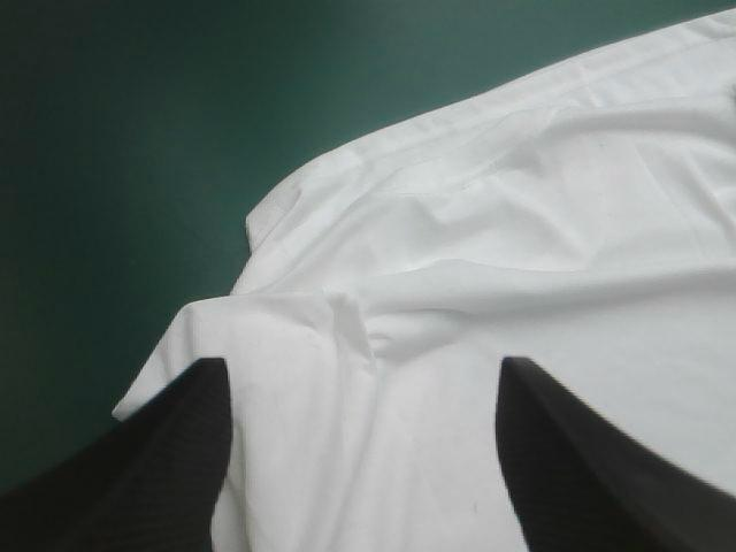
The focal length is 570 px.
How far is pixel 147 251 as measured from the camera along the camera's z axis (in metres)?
0.357

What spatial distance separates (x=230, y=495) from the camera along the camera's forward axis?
309 millimetres

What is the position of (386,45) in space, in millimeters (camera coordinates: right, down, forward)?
(18, -151, 425)

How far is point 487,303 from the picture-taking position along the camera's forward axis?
358 millimetres

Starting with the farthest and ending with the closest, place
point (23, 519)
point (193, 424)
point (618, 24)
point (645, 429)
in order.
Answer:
point (618, 24), point (645, 429), point (193, 424), point (23, 519)

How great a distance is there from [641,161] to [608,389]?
164mm

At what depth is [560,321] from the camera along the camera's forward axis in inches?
14.02

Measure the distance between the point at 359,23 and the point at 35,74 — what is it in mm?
232

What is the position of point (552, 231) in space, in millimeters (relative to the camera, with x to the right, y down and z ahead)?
(125, -11, 377)

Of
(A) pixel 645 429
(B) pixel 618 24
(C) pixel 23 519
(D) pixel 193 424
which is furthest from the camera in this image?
(B) pixel 618 24

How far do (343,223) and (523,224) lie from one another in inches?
4.71

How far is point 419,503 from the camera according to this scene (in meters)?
0.314

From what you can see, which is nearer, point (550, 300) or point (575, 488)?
point (575, 488)

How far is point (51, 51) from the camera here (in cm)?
40.6

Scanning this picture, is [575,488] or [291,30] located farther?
[291,30]

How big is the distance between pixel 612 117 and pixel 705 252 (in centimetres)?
11.3

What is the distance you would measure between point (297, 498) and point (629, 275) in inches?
9.67

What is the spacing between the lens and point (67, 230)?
0.358 m

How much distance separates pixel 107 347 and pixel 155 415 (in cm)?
27.2

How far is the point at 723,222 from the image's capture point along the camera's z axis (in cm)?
38.6

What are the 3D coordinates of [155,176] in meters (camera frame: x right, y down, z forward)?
(-0.136, -0.047, 0.375)

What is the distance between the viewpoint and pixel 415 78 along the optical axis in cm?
41.6
